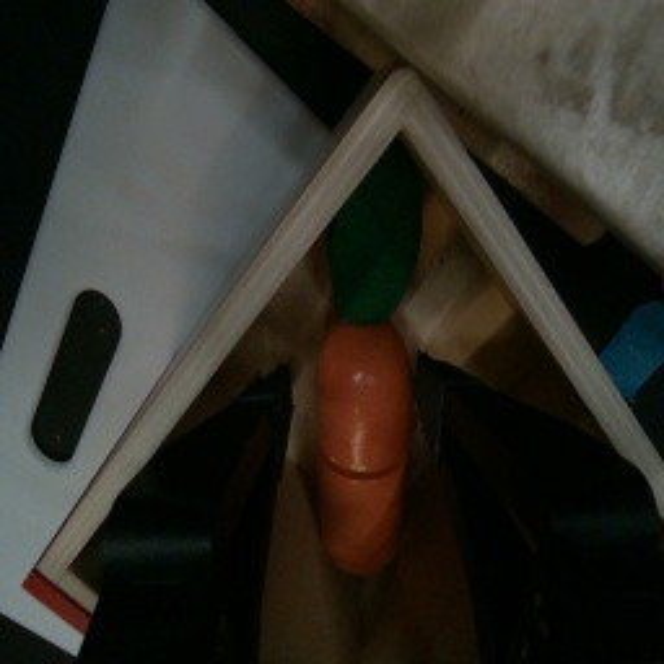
Q1. What depth would a depth sensor at the camera report for pixel (447, 465)? Round it. Reply in plain English.
A1. I'd say 12 centimeters.

Q2. Tell me how far into the scene pixel (110, 89) sits, measured from the camera. Round it. Reply in plain English.
A2. 15 centimeters from the camera.

Q3. Estimate how far from the lens pixel (600, 317) is. Round it. Reply in plain English.
A3. 17 centimeters from the camera.

